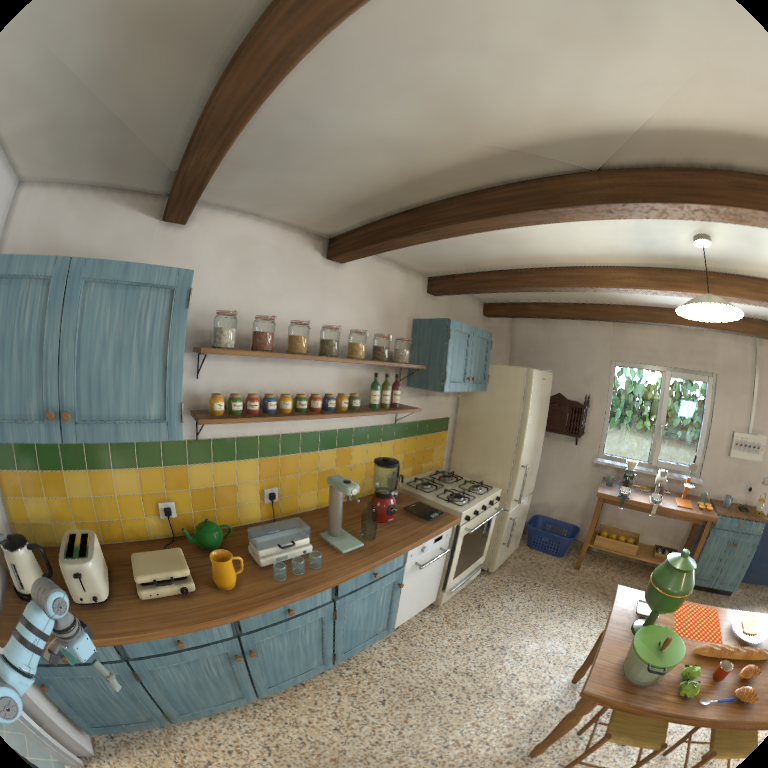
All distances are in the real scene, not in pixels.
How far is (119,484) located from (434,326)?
78.87 inches

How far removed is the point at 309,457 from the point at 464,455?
145.2 cm

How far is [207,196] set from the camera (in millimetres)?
1052

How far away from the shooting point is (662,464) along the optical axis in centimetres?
215.1

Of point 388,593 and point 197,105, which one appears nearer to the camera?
point 197,105

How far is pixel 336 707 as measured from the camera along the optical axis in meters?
1.006

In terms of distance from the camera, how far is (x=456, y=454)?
2.671 metres

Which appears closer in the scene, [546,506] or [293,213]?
[293,213]

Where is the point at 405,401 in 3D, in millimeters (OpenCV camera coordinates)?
(154, 125, 2238)

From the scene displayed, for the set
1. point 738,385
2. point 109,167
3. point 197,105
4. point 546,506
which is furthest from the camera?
point 546,506

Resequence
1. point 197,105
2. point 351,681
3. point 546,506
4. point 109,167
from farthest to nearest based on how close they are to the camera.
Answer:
point 546,506
point 351,681
point 109,167
point 197,105

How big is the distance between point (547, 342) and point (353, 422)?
2420 mm

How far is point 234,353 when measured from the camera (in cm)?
115.6

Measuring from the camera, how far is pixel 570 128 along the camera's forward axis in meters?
0.518

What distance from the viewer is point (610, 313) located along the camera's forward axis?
6.626 ft

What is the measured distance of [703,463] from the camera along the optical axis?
5.955 feet

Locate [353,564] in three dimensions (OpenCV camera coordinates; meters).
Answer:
(-0.139, 0.825, 1.269)

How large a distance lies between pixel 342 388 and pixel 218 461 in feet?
2.686

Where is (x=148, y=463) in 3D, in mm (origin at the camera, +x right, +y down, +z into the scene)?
(-1042, 352, 1086)

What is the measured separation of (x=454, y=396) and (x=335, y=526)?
5.314ft

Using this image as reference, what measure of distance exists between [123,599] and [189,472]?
0.679m

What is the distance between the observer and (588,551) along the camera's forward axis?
2.563m

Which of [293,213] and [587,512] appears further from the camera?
[587,512]
